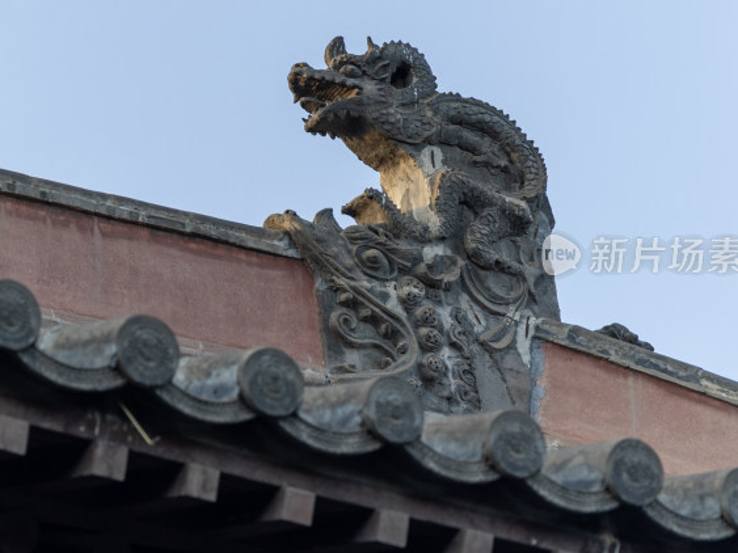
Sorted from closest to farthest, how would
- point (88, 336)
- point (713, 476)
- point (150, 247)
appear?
point (88, 336)
point (713, 476)
point (150, 247)

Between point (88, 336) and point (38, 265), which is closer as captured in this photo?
point (88, 336)

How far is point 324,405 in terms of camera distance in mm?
10106

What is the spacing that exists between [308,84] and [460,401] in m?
1.89

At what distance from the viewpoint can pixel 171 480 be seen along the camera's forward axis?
10.1 meters

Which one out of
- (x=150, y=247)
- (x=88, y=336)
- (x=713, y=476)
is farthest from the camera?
(x=150, y=247)

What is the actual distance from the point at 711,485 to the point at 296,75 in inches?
175

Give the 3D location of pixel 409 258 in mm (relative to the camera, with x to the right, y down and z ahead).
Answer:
(173, -75, 14358)

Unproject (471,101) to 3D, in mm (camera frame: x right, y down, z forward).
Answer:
(471, -806, 15506)

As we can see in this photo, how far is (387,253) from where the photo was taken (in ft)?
46.8

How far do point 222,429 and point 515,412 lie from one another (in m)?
1.13

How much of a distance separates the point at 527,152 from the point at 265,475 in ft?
18.6

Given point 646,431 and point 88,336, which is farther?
point 646,431

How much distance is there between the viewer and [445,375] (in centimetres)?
1407

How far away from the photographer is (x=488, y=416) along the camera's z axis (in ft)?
34.3

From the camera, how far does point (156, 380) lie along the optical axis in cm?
945

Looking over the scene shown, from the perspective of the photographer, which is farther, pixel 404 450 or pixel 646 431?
pixel 646 431

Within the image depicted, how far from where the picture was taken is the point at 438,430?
34.5ft

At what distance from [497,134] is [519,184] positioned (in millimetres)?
258

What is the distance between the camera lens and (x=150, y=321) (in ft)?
31.1

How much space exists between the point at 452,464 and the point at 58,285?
2905 millimetres

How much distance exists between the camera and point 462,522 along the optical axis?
35.4ft

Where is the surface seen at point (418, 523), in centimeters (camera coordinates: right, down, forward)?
(16, 79, 1071)
